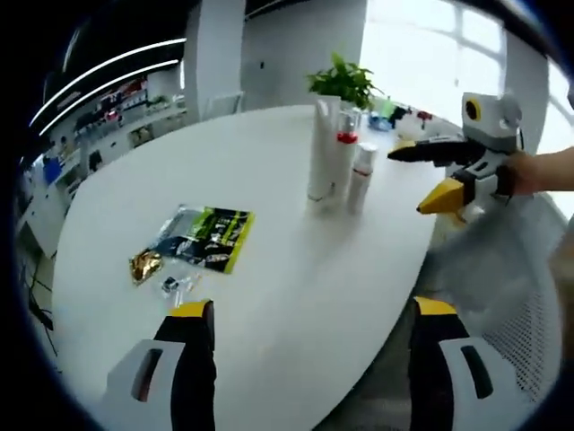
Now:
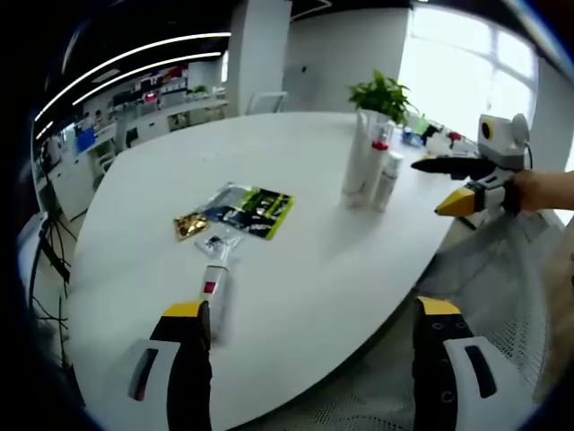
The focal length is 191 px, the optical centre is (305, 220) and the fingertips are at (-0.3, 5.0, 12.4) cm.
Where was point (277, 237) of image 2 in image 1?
[238, 267]
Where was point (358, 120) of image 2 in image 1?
[315, 110]
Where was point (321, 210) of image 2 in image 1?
[287, 223]
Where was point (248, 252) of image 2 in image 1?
[209, 291]
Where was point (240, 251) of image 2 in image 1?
[199, 292]
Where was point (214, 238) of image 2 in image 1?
[169, 279]
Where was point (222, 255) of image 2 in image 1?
[178, 304]
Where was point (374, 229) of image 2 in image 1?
[351, 236]
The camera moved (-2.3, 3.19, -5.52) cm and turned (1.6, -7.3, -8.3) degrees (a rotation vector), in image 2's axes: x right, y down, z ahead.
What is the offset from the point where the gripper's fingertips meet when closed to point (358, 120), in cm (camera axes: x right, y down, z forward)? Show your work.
Match in image 1: (315, 110)
Lens distortion: too large to triangulate
Depth: about 25.7 cm
Right of the camera: about 8.1 cm
Down from the camera: about -15.5 cm
From the fingertips = (right, down, depth) - fingertips = (8.1, -15.5, 25.7) - (-0.3, 5.0, 12.4) = (8.4, -20.5, 13.3) cm
Between the fingers? no
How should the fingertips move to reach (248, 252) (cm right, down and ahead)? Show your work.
Match in image 1: (209, 291)
Lens distortion: too large to triangulate
Depth: about 26.5 cm
Right of the camera: about -8.3 cm
Down from the camera: about 4.6 cm
From the fingertips = (right, down, depth) - fingertips = (-8.3, 4.6, 26.5) - (-0.3, 5.0, 12.4) = (-8.0, -0.4, 14.1) cm
Between the fingers? no
